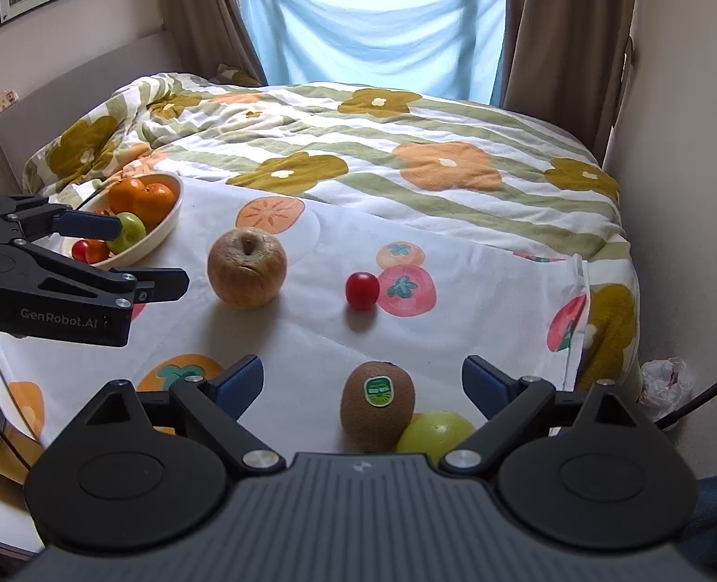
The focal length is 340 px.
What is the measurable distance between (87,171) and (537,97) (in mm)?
1703

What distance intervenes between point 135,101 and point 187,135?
0.26 m

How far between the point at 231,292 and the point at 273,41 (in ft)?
5.64

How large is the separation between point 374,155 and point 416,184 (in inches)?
6.46

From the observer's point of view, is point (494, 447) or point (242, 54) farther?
point (242, 54)

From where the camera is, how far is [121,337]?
11.2cm

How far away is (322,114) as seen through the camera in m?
1.06

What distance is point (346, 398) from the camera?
221 mm

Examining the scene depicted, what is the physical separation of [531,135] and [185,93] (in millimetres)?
1429

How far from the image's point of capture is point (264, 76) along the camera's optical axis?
5.013 ft

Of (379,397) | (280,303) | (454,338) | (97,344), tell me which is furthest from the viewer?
(280,303)

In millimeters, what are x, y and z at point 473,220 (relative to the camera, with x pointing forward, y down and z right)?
(669, -144, 236)

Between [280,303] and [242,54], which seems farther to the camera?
[242,54]

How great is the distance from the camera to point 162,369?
261 millimetres

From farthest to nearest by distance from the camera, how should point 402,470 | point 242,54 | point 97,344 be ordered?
point 242,54 > point 97,344 > point 402,470

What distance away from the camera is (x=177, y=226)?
1.275 feet

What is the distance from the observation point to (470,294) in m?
0.31

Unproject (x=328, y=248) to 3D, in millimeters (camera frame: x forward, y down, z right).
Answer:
(356, -45, -32)

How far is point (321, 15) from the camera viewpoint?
1228 mm

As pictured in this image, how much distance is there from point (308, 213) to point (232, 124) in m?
0.87

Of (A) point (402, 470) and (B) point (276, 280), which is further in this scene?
(B) point (276, 280)

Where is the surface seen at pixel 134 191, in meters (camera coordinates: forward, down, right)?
(0.383, -0.133, -0.306)

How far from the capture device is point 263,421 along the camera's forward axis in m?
0.24
